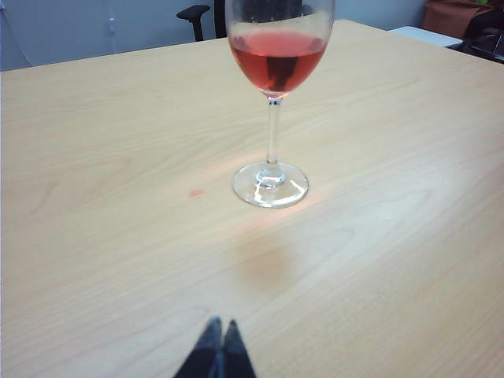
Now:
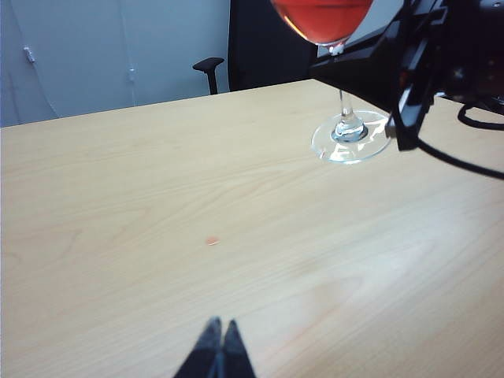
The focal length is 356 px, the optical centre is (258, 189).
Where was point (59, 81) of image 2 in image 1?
[34, 31]
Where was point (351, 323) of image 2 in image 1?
[342, 274]
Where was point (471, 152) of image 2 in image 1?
[468, 101]
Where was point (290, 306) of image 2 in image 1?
[278, 258]
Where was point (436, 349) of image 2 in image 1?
[429, 298]
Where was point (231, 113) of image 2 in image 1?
[218, 60]
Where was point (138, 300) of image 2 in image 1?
[118, 254]
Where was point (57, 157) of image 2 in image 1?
[29, 108]
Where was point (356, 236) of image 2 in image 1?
[348, 187]
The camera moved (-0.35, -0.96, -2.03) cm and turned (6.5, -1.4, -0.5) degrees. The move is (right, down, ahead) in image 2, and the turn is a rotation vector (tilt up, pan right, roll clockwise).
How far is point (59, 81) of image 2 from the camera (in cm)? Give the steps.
Same point in image 1: (34, 31)
Lens distortion: small
Corrected for the turn = (34, 31) rotated by (-6.5, 1.4, 0.5) degrees = (56, 77)
Parallax in y = 77 - 81 = -4 px, too small to triangulate
Depth ≈ 164.4 cm
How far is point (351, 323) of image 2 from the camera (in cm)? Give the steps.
Same point in image 1: (342, 274)
Lens distortion: small
Corrected for the turn = (342, 274) rotated by (-6.5, 1.4, 0.5) degrees = (353, 320)
Parallax in y = 320 - 323 = -3 px, too small to triangulate
Depth ≈ 27.6 cm
